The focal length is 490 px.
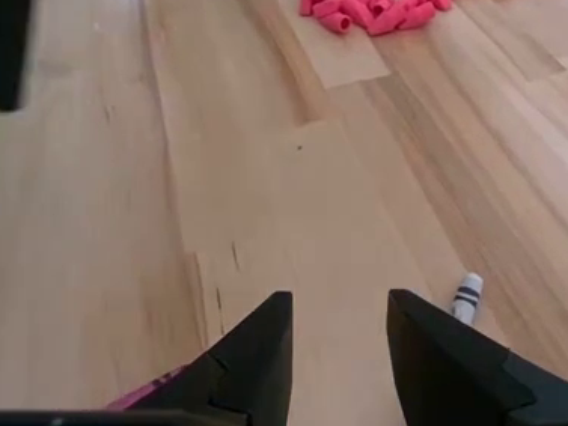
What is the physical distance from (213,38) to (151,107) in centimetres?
7.5

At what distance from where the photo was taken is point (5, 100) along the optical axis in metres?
0.125

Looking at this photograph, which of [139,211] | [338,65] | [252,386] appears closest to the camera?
[252,386]

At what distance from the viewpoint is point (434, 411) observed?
79 millimetres

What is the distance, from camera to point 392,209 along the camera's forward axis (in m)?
0.222

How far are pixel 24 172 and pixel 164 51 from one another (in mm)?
120

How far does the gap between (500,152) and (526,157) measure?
0.012 meters

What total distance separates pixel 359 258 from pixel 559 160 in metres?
0.114

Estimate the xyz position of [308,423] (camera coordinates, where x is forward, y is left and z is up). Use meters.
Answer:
(0.164, -0.008, -0.072)

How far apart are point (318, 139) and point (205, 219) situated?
0.074m

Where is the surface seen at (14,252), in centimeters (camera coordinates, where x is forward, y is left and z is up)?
(22.3, 12.1, -1.8)

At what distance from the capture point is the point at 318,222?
8.69 inches

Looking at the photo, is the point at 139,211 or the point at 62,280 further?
the point at 139,211

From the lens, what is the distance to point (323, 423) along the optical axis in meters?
0.164

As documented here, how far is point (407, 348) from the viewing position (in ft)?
0.297

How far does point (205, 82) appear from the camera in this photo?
0.971 feet

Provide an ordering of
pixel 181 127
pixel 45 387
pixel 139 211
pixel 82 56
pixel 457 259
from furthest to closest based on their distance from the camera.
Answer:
pixel 82 56, pixel 181 127, pixel 139 211, pixel 457 259, pixel 45 387

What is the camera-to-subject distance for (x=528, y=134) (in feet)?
0.808

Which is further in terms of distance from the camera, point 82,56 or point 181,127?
point 82,56

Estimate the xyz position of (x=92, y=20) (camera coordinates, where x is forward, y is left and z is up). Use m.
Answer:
(0.355, 0.136, 0.137)

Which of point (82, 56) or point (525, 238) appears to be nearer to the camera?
point (525, 238)

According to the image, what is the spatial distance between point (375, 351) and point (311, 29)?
0.226 metres

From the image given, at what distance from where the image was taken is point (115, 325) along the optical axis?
19.5 centimetres
